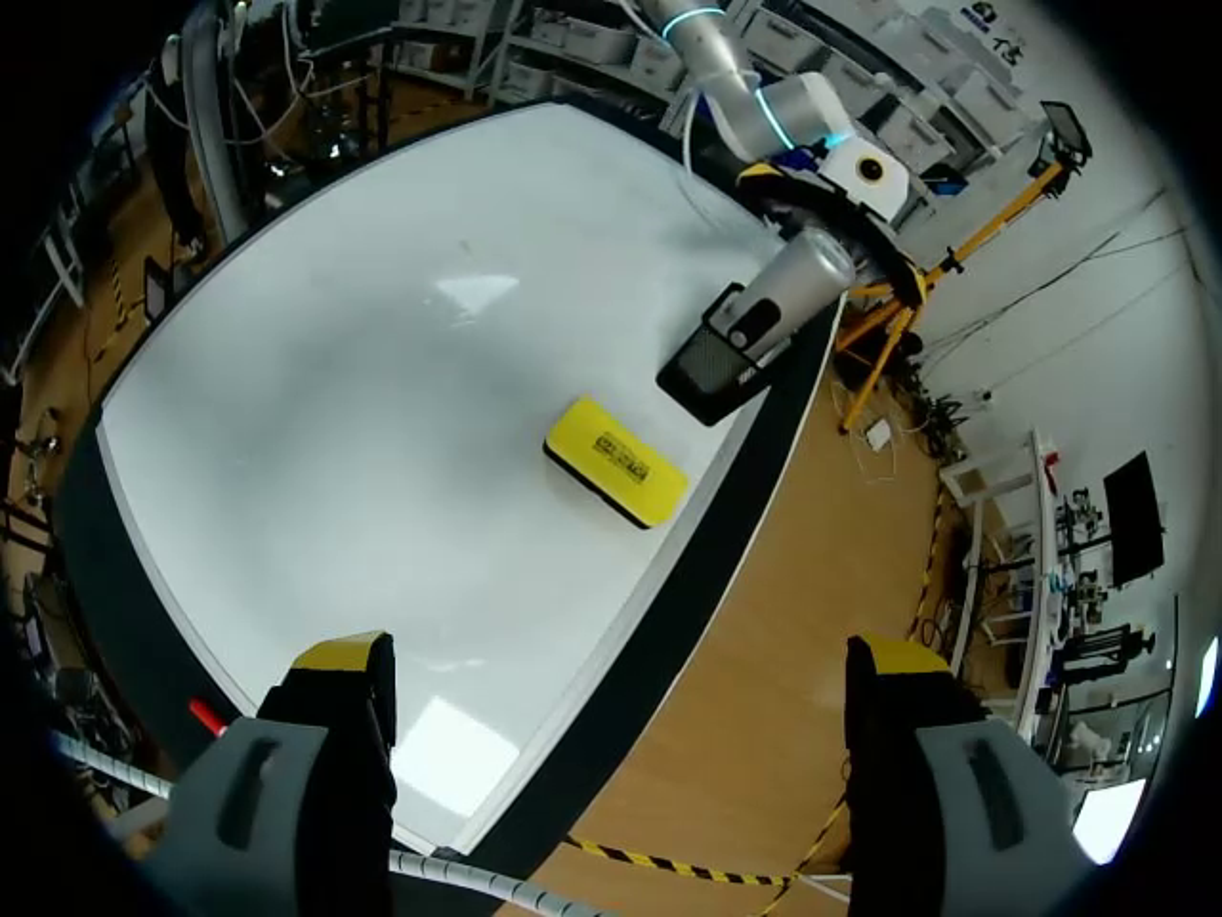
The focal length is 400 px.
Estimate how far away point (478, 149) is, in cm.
40.8
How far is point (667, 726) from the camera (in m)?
1.014
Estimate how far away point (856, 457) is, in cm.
164.0
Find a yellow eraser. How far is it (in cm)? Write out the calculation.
Location: (587, 440)
Opposite edges: (559, 419), (674, 511)
Apparent size = √((674 − 559)² + (511 − 419)²) = 147 px
Real size ≈ 11.1 cm
Depth = focal length × real size / apparent size = 400 × 11.1 / 147 = 30.2 cm
